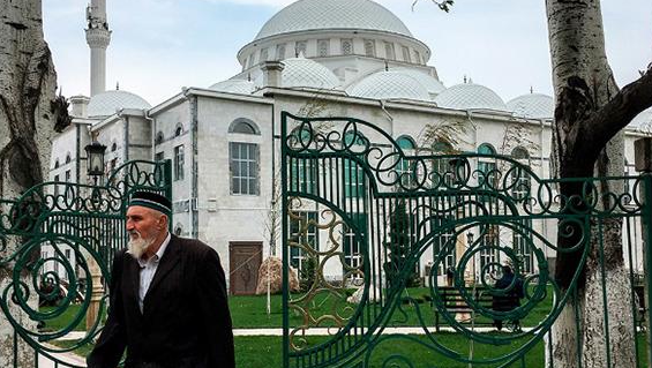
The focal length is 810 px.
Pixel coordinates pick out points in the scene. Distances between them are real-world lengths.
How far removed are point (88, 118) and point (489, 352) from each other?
28043 mm

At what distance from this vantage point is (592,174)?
5.63 metres

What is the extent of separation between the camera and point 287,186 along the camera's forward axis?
4.77m

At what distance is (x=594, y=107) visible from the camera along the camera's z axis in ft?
18.8

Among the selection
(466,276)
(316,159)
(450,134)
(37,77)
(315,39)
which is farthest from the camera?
(315,39)

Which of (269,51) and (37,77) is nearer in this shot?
(37,77)

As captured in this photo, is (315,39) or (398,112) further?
(315,39)

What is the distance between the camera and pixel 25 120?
6292 millimetres

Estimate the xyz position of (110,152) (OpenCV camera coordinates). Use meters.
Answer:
(-8.52, -1.23, 32.04)

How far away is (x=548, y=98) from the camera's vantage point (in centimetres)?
4299

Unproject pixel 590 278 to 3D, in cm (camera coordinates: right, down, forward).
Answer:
(177, 63, 543)

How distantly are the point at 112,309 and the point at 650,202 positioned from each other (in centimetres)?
294

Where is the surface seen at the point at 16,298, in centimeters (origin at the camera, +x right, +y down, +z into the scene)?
(-185, 68, 488)

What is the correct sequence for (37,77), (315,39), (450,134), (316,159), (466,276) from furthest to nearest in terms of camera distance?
(315,39) → (450,134) → (466,276) → (37,77) → (316,159)

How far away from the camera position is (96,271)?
17310mm

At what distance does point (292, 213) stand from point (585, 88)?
2319 mm

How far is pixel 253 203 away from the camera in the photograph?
97.1 ft

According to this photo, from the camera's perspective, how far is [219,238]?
94.3ft

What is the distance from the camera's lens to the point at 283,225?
16.3 feet

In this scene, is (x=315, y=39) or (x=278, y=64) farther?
(x=315, y=39)

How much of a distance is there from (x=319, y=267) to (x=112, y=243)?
1.82 m

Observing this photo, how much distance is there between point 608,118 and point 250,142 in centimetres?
2500

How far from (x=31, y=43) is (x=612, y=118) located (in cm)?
436
